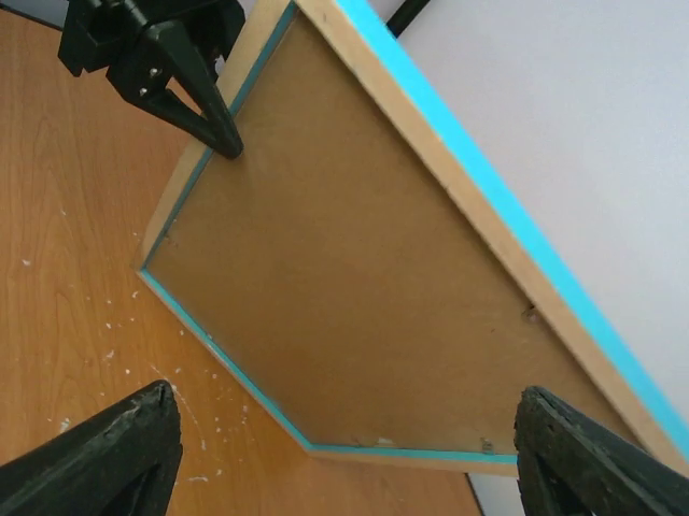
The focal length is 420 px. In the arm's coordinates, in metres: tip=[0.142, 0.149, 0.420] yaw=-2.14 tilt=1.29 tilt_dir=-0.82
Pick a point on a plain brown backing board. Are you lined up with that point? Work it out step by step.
Plain brown backing board: at (326, 262)
Going straight down, the gripper lands: below the picture
Gap right in the picture ≈ 0.074 m
Gap up in the picture ≈ 0.153 m
Picture right, in the arm's axes = (cos(yaw), sin(yaw)) = (cos(-2.14), sin(-2.14)) = (-0.539, -0.842)
Picture up, in the arm's axes = (-sin(yaw), cos(yaw)) = (0.842, -0.539)
Move = gap right * picture right + gap up * picture up = 0.074 * (-0.539, -0.842) + 0.153 * (0.842, -0.539) = (0.089, -0.145) m
Goal = tip + move = (0.142, 0.149) + (0.089, -0.145) = (0.231, 0.004) m
Distance to move = sqrt(0.089^2 + (-0.145)^2) = 0.170 m
Lined up (within 0.02 m)? 0.170 >= 0.02, so no
